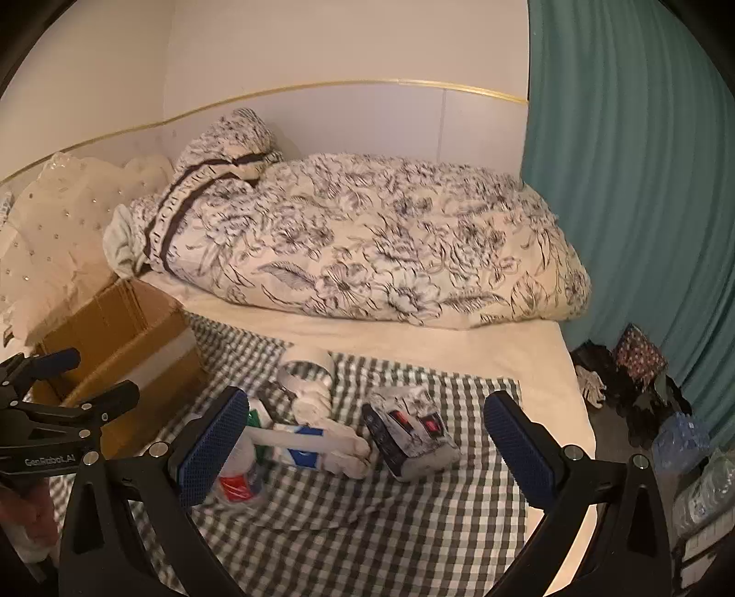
Compare the depth of the point at x=489, y=511 and the point at x=489, y=315. Which is farther?
Answer:
The point at x=489, y=315.
Compare the depth of the point at x=435, y=436 and the point at x=214, y=257. Which is farther?
Answer:
The point at x=214, y=257.
Compare the depth of the point at x=337, y=393 and the point at x=543, y=268. Which is farther?
Answer:
The point at x=543, y=268.
